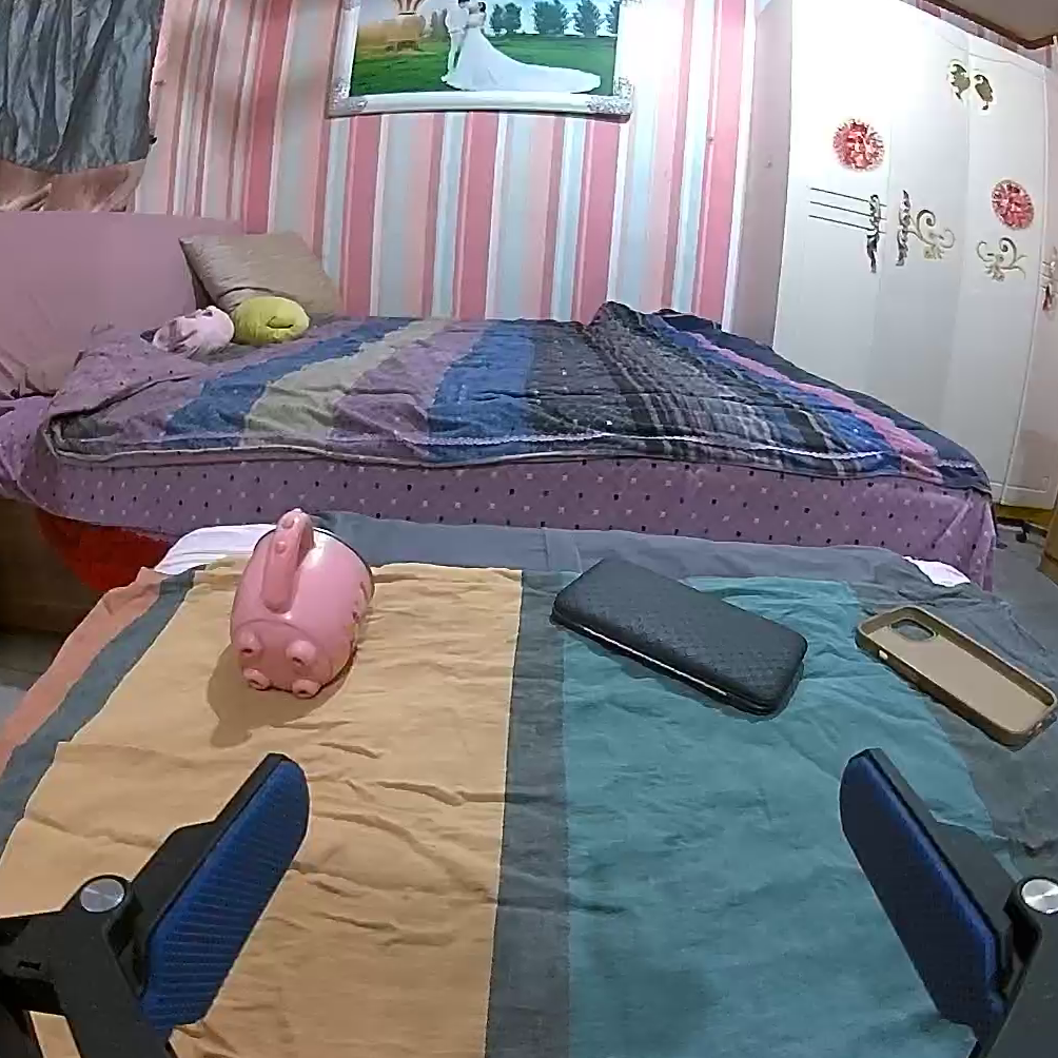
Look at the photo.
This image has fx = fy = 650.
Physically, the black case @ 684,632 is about 15.3cm in length.
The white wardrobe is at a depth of 194.4cm.
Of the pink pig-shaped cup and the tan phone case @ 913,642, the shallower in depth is the pink pig-shaped cup.
